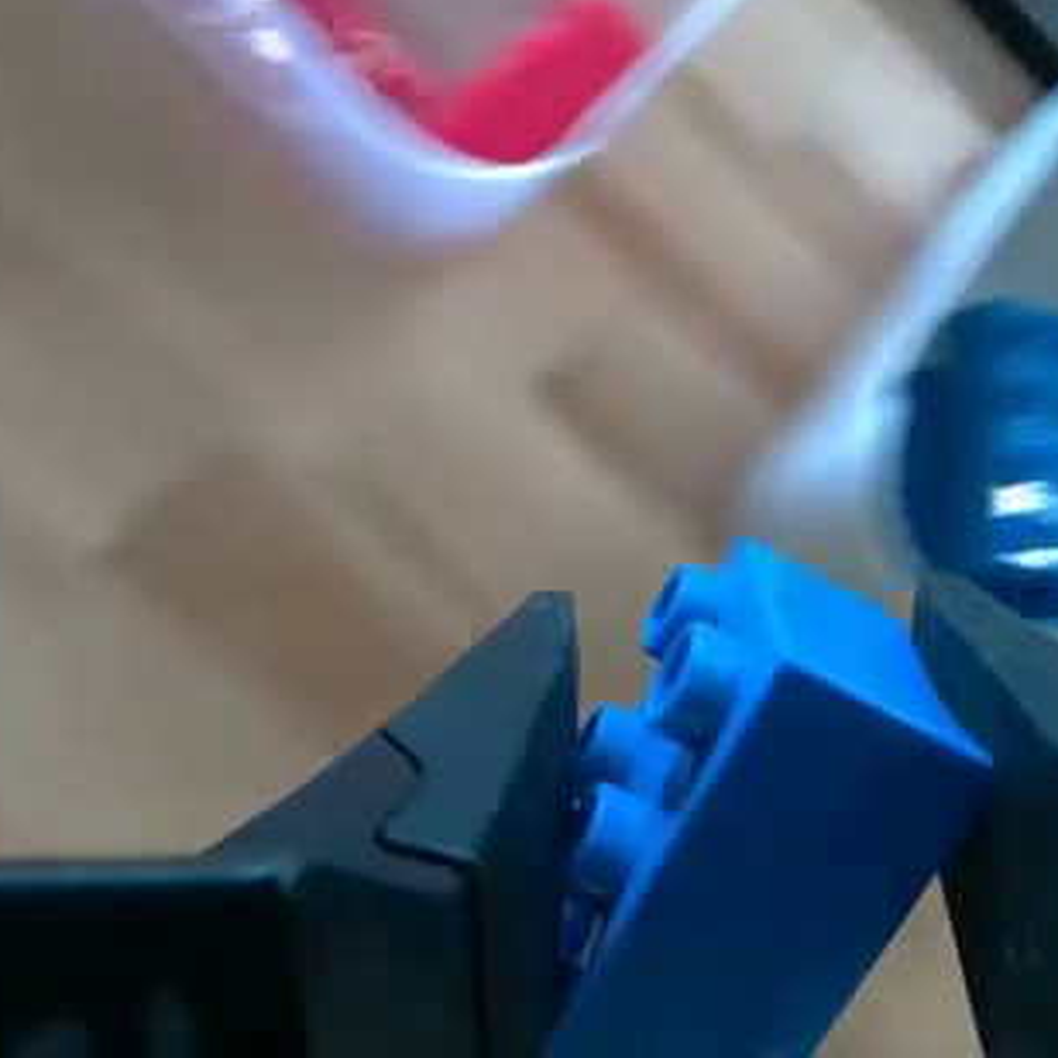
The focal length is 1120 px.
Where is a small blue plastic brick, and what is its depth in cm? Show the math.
Pixel: (764, 767)
Edge pixels: (581, 760), (895, 930)
Span in pixels = √((895 − 581)² + (930 − 760)²) = 357 px
Real span ≈ 2.7 cm
Distance from the camera = focal length × real span ÷ span in pixels = 1120 × 2.7 ÷ 357 = 8.5 cm
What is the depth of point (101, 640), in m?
0.23
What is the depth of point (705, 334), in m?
0.29
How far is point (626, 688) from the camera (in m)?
0.27
